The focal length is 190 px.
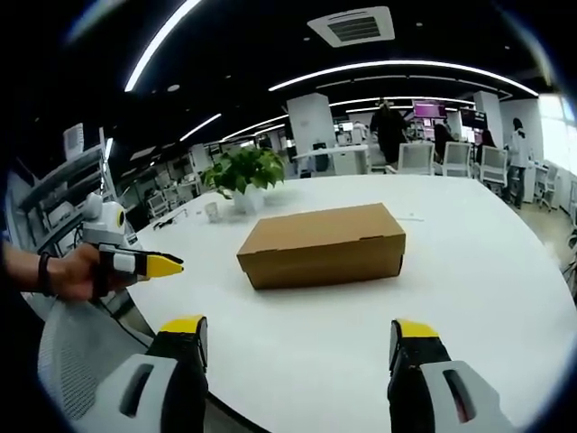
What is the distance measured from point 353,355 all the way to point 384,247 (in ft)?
0.575

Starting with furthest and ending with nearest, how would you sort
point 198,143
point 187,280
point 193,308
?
point 198,143 > point 187,280 > point 193,308

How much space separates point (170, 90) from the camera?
6.887 feet

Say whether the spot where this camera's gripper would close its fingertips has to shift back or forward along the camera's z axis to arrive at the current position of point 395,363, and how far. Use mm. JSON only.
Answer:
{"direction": "back", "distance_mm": 58}

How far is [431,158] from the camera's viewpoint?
1.640 m

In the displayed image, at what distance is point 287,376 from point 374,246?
9.23 inches

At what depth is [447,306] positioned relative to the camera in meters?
0.218

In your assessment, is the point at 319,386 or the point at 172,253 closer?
the point at 319,386

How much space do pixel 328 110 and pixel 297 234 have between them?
234.43 inches

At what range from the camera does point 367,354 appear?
202 mm

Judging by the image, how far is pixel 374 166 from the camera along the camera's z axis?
2.866 m

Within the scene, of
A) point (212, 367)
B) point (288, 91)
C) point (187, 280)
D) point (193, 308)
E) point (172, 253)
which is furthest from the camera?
point (288, 91)

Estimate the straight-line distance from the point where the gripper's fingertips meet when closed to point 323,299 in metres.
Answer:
0.200

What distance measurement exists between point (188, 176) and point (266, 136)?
2.824 metres

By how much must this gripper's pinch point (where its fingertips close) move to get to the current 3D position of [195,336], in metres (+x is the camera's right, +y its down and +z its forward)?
(-0.063, -0.002, -0.052)

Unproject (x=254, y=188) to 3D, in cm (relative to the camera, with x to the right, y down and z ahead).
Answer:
(-18.9, -19.2, 82.0)

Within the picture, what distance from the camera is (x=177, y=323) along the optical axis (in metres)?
0.086

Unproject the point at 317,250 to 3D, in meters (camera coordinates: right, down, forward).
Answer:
(0.033, 0.029, 0.306)

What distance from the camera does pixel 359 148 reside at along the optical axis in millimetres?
2983

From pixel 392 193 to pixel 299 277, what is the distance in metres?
0.588

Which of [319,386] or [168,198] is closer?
[319,386]

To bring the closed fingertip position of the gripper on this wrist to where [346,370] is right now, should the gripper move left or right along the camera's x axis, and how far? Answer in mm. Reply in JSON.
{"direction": "right", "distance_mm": 51}

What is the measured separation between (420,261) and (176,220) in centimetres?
132.5

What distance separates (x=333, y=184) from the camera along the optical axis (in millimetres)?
992

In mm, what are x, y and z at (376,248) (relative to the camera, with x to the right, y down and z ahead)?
(129, 27, 293)

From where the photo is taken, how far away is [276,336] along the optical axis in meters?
0.264
